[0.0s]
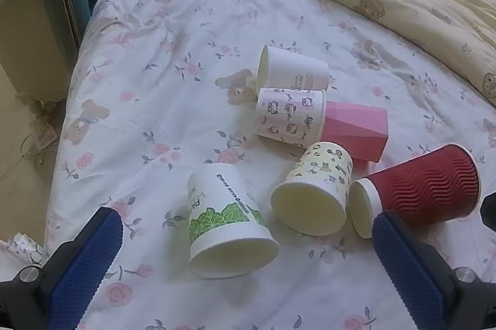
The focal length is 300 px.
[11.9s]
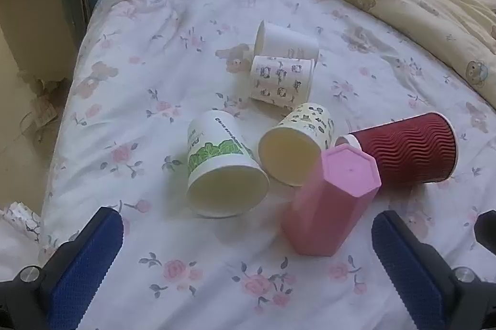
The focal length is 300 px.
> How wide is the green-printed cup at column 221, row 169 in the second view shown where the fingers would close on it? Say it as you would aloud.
six centimetres
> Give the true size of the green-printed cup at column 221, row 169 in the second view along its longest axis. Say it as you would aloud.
ten centimetres
